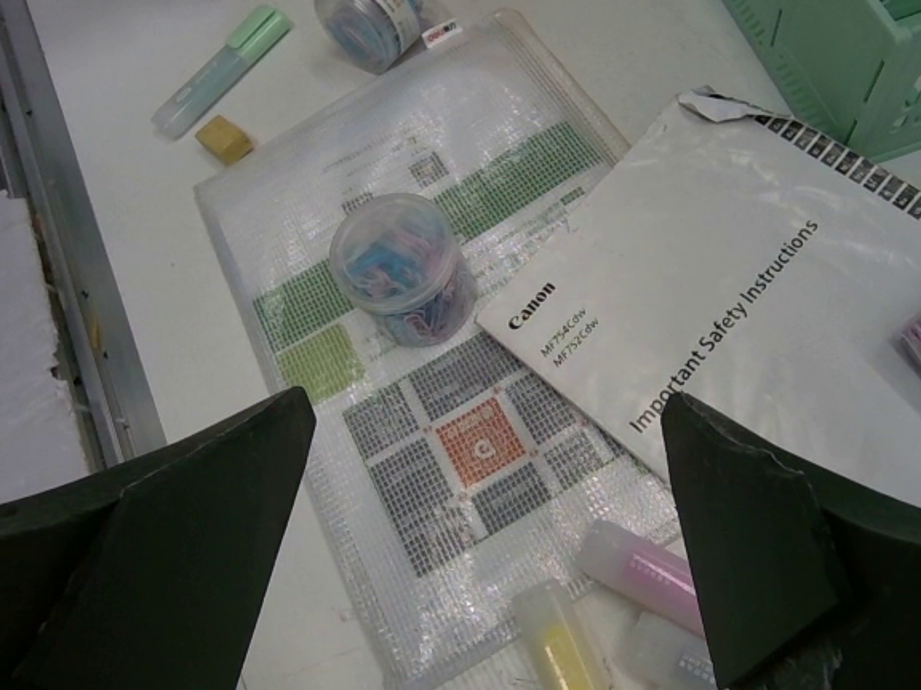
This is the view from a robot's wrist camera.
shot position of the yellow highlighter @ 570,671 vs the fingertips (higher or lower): lower
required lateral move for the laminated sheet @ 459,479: left
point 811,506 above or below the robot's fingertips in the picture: below
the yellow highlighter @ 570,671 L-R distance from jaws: right by 1.2 inches
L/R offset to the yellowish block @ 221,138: left by 7.2 inches
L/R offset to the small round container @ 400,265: left by 1.9 inches
